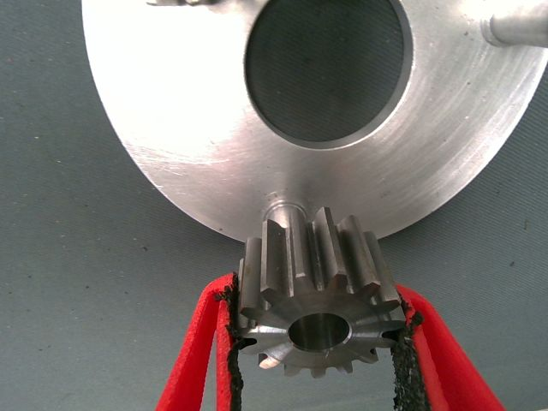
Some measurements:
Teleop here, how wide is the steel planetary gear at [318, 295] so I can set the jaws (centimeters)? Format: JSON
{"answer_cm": 4}
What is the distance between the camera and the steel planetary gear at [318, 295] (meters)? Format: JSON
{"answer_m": 0.07}
